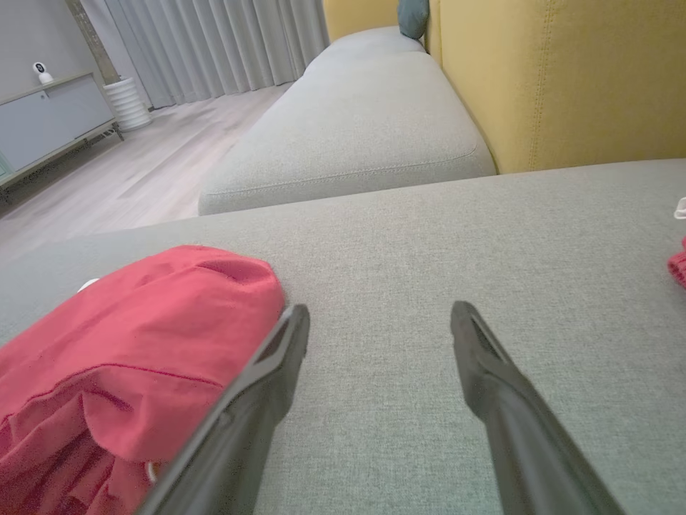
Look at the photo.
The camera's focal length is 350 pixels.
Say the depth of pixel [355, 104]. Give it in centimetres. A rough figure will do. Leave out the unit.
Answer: 85
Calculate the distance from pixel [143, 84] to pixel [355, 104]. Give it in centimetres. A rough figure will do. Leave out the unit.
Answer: 388
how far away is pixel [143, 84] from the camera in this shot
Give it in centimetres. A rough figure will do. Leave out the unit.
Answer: 384
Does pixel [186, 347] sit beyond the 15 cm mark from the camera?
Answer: Yes.
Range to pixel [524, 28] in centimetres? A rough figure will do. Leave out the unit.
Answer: 46
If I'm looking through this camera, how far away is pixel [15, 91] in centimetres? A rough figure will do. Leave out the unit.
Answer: 256
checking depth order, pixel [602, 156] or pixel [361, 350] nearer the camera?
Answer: pixel [361, 350]
